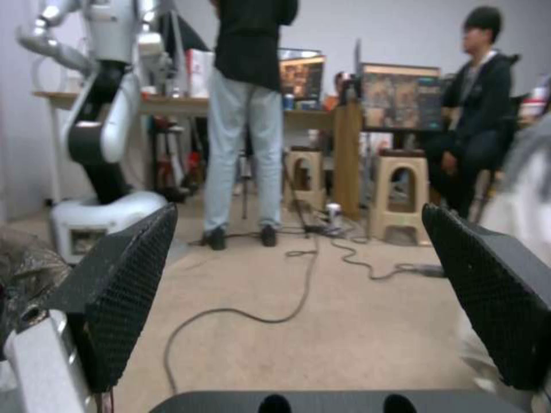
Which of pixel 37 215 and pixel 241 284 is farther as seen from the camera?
pixel 37 215

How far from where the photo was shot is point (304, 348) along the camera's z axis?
836 mm

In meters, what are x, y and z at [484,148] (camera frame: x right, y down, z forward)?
(1.219, -0.264, 1.635)

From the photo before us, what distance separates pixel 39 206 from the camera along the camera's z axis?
2.007 m

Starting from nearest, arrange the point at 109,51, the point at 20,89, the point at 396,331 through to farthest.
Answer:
the point at 396,331, the point at 109,51, the point at 20,89

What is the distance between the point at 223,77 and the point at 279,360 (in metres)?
1.049

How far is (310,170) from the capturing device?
221.9cm

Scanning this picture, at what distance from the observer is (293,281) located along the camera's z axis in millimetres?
1224

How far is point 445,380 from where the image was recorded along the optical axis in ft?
2.502

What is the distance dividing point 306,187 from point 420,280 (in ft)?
3.924

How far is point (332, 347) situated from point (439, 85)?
151.6 centimetres

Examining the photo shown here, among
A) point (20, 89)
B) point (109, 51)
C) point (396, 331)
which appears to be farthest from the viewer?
point (20, 89)

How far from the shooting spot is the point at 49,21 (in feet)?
3.977

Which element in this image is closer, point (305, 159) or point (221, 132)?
point (221, 132)

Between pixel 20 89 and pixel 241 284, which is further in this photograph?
pixel 20 89

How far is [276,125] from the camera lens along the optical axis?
4.961 feet

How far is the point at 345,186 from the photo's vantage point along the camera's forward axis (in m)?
2.129

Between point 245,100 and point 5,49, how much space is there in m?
1.544

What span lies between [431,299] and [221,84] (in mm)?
1215

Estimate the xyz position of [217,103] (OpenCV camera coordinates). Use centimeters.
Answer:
(-30.9, -39.8, 141.8)

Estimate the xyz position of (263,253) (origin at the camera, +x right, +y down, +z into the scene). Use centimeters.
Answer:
(-7.9, 18.3, 149.0)

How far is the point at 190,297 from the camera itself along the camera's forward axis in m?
1.054

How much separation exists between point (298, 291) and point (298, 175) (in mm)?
1228
